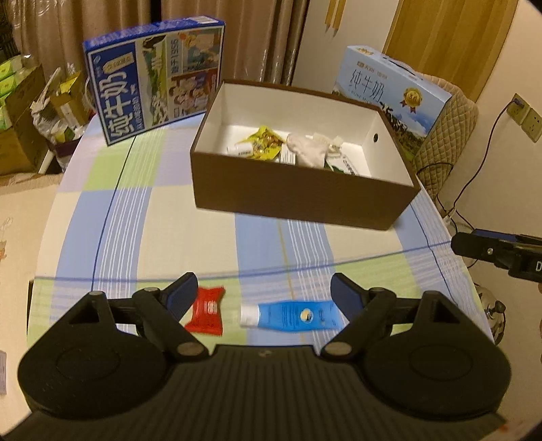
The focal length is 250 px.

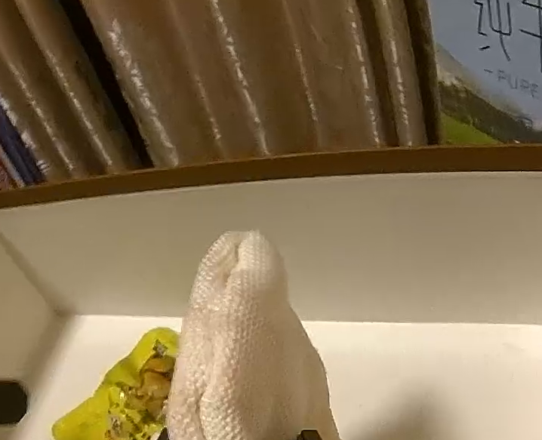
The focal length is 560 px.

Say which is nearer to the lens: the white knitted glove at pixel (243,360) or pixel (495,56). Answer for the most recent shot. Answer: the white knitted glove at pixel (243,360)
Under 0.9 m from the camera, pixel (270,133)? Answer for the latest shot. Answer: no
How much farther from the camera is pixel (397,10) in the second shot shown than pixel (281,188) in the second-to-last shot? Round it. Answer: 0.75 m
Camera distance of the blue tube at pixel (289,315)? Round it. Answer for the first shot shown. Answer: 0.31 m
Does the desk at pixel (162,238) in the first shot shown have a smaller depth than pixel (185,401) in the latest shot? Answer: no
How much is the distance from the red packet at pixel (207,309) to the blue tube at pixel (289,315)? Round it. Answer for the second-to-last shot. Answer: 0.11 m
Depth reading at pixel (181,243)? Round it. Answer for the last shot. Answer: 0.30 m
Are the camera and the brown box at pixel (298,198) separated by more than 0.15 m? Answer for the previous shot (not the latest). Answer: yes
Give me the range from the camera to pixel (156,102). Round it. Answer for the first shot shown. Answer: 0.46 m
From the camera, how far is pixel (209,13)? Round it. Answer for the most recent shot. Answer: 1.21 m
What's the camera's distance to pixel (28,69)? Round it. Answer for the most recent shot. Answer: 1.26 m
